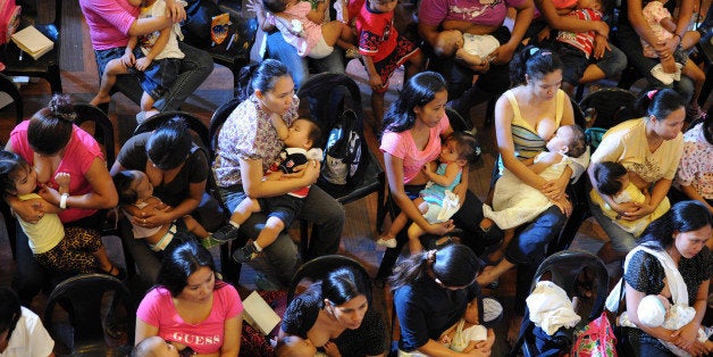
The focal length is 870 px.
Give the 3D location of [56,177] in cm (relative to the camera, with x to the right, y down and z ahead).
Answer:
(-125, 0, 361)

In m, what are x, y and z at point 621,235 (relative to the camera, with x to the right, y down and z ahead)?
(1.29, 0.28, 4.24)

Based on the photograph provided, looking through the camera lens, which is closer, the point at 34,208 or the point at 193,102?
the point at 34,208

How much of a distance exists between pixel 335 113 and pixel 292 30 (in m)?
0.61

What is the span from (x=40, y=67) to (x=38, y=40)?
163mm

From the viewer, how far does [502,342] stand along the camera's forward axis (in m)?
4.21

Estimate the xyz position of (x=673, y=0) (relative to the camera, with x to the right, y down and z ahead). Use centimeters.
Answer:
(198, -111, 544)

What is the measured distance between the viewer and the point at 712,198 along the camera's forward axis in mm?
4414

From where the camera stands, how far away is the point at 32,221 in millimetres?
3541

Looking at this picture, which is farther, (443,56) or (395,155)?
(443,56)

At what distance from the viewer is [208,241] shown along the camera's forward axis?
3893 mm

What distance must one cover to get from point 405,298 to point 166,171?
116 cm

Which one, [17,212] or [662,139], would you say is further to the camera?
[662,139]

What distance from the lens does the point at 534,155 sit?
14.2 feet

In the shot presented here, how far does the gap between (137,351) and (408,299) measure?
1.05m

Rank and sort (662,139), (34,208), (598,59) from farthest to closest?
(598,59) > (662,139) > (34,208)

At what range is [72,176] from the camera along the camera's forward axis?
366cm

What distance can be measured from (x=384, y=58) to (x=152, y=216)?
5.76 ft

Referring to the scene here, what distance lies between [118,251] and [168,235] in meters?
0.71

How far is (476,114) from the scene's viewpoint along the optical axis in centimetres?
554

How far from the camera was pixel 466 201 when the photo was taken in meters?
4.30

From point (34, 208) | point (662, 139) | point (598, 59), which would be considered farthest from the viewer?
point (598, 59)

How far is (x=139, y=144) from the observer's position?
3713 millimetres
